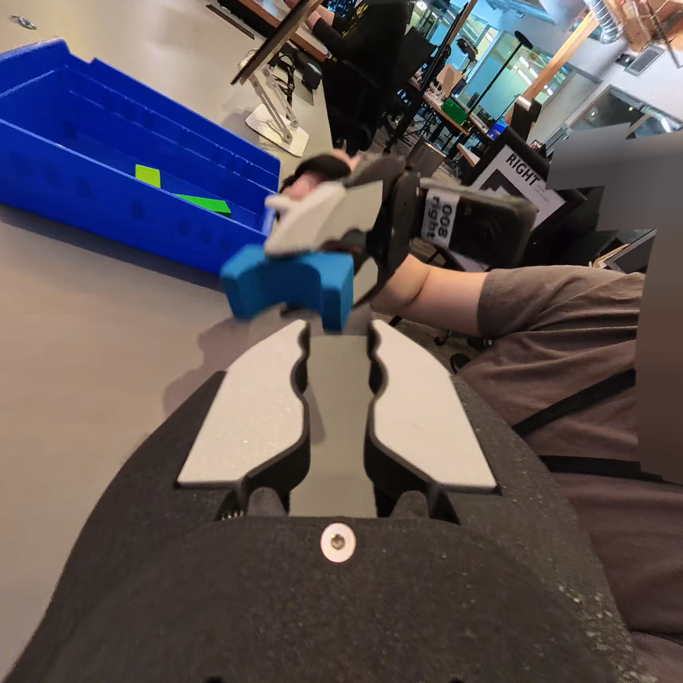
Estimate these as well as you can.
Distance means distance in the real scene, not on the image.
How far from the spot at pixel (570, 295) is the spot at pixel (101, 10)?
121.4 centimeters
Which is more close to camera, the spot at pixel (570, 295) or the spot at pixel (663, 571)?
the spot at pixel (663, 571)
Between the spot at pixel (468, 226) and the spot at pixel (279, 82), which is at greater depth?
the spot at pixel (279, 82)
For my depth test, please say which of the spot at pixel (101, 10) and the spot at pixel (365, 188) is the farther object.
the spot at pixel (101, 10)
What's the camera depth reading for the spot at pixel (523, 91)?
499.6 centimeters
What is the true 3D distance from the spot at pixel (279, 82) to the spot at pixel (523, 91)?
616.0 centimeters
